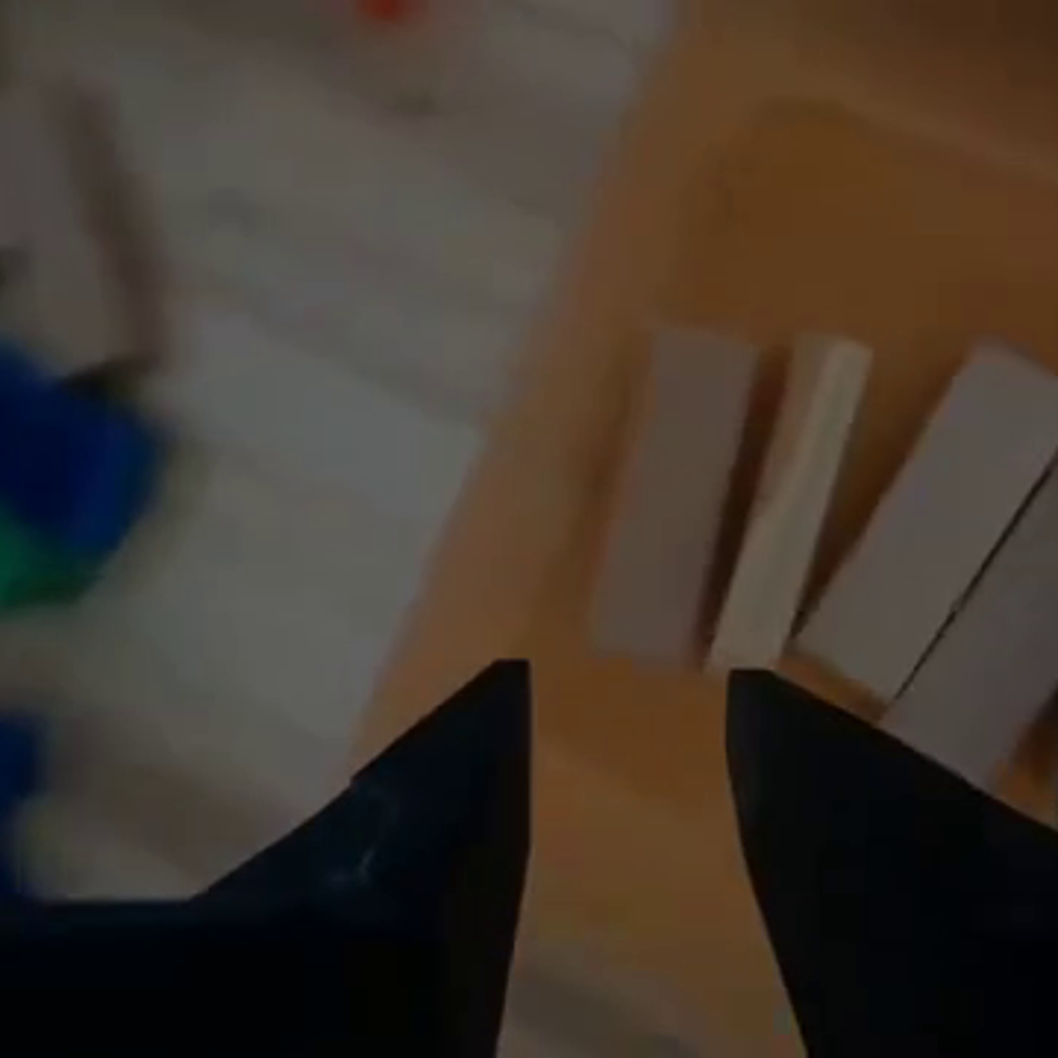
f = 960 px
What is the true length of the tan wooden block at (697, 386), not its size in pixels, in millimetres?
72

How far should the jaws open to grab the tan wooden block at (697, 386), in millimetres?
24

please estimate depth for the tan wooden block at (697, 386)
Report lengths in millimetres.
207

